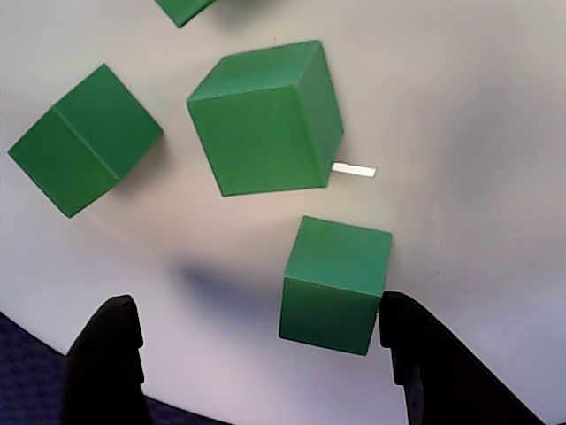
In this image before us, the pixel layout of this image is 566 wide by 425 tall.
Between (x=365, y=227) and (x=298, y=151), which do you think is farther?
(x=365, y=227)

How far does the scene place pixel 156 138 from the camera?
0.116 metres

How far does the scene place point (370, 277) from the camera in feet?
0.370

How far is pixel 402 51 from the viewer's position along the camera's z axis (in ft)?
0.313

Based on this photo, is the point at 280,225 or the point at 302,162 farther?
the point at 280,225

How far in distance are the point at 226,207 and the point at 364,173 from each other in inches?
1.58

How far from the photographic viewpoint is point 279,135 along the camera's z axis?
9.1cm

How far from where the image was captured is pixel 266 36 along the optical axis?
0.325 feet

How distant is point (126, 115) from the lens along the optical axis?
0.109m

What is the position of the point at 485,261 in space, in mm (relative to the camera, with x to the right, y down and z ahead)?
(46, 14, 128)

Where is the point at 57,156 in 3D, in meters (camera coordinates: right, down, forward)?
(-0.061, -0.012, 0.097)

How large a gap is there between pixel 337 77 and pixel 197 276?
0.081 metres

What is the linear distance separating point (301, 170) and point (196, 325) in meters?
0.091

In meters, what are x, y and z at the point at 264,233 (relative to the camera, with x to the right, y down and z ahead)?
(-0.015, 0.007, 0.136)

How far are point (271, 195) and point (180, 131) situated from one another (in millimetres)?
29

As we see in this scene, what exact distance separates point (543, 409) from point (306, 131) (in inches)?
6.48

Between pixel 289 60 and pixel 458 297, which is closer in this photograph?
pixel 289 60

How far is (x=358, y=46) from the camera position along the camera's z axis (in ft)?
0.317

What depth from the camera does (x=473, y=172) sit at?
11.1 centimetres

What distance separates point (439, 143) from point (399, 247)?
3.4 centimetres

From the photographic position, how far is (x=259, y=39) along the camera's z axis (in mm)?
100
